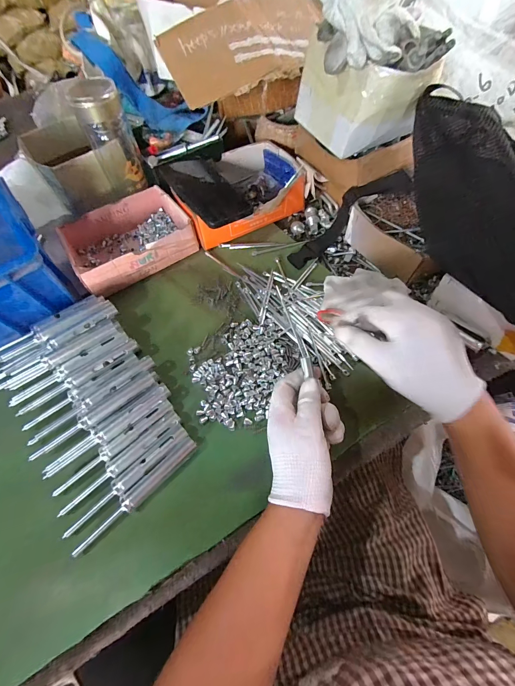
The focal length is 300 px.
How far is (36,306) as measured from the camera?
0.392 m

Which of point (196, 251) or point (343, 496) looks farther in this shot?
point (196, 251)

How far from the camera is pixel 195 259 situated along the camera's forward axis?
47.4 centimetres

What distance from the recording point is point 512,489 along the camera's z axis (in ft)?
0.778

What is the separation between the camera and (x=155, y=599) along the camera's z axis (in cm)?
27.5

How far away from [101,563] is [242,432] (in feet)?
0.597

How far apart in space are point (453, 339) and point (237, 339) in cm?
23.7

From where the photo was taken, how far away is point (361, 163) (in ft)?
1.319

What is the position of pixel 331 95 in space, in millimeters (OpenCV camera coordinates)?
(90, -303, 370)

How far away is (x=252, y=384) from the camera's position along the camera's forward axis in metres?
0.363

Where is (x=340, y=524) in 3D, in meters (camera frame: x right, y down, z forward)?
(0.109, 0.237, 0.394)

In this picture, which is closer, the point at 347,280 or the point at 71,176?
the point at 347,280

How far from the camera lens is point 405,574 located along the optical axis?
0.362 m

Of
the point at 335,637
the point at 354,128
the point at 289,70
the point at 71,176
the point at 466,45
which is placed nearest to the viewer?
the point at 335,637

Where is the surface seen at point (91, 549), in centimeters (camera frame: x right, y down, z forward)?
(-15.9, 19.8, 29.0)

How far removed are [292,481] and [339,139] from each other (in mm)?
409

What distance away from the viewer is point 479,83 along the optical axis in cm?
52.5

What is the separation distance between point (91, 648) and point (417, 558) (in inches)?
14.10

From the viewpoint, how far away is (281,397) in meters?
0.307

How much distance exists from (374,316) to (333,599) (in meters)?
0.352

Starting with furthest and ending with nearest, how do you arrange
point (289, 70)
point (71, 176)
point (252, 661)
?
1. point (71, 176)
2. point (289, 70)
3. point (252, 661)

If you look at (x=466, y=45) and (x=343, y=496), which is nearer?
(x=343, y=496)

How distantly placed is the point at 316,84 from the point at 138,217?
1.076 ft
